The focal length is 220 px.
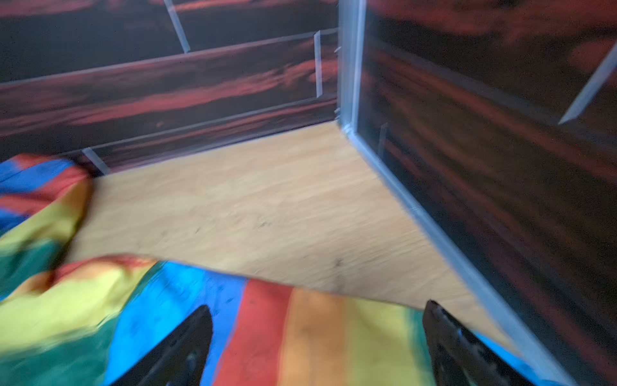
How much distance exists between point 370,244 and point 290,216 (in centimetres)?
11.0

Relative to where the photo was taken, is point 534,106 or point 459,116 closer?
point 534,106

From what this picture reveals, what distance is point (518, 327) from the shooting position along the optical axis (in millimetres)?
237

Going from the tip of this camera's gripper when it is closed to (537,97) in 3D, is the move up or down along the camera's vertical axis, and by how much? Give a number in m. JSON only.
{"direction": "up", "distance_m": 0.123}

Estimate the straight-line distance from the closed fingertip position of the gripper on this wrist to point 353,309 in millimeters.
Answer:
137

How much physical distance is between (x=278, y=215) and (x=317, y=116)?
0.29 meters

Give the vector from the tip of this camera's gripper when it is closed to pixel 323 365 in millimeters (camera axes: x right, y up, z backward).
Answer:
(10, -80, -79)

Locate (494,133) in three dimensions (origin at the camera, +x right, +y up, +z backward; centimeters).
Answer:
(18.7, 5.5, -21.8)

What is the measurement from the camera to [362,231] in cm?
27.7

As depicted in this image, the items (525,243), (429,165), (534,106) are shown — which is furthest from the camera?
(429,165)

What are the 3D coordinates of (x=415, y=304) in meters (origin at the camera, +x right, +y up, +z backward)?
(0.105, -0.104, -0.213)

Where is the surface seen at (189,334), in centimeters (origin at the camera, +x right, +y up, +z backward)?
(-4.5, -5.0, -8.1)

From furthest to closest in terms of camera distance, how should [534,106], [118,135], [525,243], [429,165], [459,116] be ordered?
1. [118,135]
2. [429,165]
3. [459,116]
4. [525,243]
5. [534,106]

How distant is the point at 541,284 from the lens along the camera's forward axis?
8.21 inches

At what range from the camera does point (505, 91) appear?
201 millimetres

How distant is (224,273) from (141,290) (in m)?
0.09

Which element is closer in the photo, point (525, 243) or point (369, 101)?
point (525, 243)

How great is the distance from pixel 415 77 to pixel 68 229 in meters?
0.52

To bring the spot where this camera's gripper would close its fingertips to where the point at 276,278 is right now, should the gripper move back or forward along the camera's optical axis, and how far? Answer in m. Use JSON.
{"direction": "forward", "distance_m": 0.145}

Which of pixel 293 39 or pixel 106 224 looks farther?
pixel 293 39

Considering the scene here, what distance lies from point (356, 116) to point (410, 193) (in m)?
0.20

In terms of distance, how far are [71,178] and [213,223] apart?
264mm

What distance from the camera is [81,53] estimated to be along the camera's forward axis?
31.7cm

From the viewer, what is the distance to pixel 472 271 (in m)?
0.28

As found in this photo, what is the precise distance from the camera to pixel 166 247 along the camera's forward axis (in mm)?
280

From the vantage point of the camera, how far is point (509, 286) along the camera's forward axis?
241mm

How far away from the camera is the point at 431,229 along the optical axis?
0.33 m
